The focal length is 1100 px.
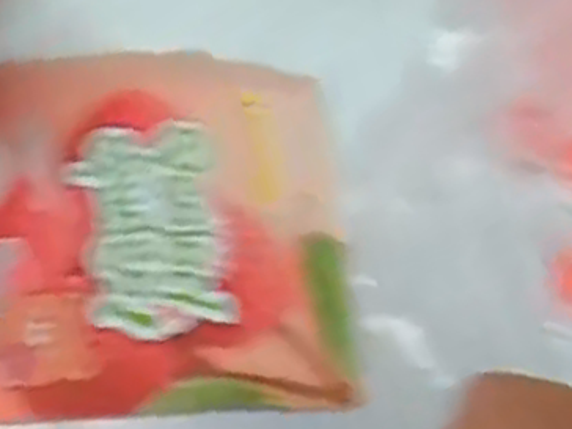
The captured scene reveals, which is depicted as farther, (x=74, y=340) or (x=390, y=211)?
(x=390, y=211)

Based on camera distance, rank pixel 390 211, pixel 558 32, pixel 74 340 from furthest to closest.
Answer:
pixel 558 32 → pixel 390 211 → pixel 74 340

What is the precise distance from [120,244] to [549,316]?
171 millimetres

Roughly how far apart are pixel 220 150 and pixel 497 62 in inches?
5.18

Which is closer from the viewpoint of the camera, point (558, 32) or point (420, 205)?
point (420, 205)

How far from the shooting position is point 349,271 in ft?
1.443

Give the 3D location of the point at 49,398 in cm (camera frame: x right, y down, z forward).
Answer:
(-8.6, 6.7, 39.4)

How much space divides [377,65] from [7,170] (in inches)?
6.54

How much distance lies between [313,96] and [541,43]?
116 millimetres

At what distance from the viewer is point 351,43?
0.501m

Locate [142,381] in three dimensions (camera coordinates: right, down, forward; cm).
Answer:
(-5.2, 6.1, 39.7)

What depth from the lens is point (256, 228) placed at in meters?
0.438

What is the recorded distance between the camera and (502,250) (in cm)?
46.1

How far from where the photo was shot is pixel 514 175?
0.479m

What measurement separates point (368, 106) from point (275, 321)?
0.110 metres

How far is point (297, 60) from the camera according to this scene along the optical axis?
0.510 metres

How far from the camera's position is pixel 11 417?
388mm

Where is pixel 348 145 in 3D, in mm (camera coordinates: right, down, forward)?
(25, -29, 466)

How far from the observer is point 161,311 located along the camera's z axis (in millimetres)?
415

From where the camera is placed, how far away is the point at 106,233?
17.08 inches

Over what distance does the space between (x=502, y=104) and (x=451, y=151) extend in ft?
0.129

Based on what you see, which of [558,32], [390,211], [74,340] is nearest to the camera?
[74,340]

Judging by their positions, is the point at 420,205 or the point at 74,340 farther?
the point at 420,205
